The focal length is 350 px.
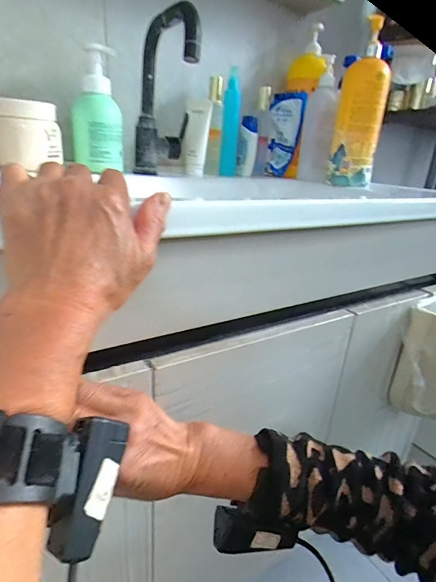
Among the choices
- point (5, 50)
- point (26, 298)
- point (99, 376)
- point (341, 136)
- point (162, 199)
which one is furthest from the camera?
point (341, 136)

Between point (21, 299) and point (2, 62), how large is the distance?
582 mm

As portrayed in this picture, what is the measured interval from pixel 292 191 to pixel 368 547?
63.9 cm

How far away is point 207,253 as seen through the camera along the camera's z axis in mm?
337

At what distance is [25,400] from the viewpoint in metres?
0.16

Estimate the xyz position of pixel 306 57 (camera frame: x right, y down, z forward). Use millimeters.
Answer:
(203, -533, 802)

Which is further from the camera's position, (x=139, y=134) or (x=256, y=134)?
(x=256, y=134)

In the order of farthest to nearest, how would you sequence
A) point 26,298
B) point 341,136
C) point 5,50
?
1. point 341,136
2. point 5,50
3. point 26,298

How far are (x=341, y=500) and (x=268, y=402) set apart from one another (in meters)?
0.22

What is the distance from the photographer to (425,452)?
111.4cm

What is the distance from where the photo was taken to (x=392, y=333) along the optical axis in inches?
22.80

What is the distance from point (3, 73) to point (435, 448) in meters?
1.41

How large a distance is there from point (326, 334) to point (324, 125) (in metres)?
0.50

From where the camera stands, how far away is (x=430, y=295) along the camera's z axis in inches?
23.93

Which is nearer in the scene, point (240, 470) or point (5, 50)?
point (240, 470)

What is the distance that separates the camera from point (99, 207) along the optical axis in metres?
0.23

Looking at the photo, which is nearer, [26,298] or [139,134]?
[26,298]

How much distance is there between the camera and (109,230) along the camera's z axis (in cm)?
22.7

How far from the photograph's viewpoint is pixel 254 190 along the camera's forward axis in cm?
74.5

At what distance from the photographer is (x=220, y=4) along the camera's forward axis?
0.72 metres

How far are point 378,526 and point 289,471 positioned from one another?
8.0cm

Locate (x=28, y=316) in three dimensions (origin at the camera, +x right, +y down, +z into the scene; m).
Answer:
(-0.102, 0.013, 0.189)

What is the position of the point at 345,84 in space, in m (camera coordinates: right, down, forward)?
(0.246, -0.398, 0.678)
